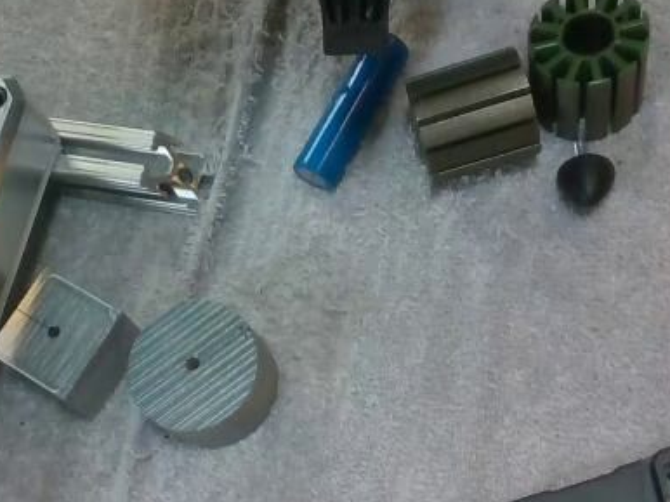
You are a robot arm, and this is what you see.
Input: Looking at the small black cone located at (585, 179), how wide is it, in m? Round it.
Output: 0.02 meters
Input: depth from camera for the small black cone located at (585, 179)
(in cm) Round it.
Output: 38 centimeters
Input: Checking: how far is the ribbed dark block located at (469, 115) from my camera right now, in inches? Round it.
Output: 15 inches
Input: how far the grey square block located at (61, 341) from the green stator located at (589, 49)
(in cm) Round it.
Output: 22 centimeters
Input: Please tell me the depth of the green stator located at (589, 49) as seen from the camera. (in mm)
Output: 372 millimeters
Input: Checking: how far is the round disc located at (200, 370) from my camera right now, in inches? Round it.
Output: 15 inches
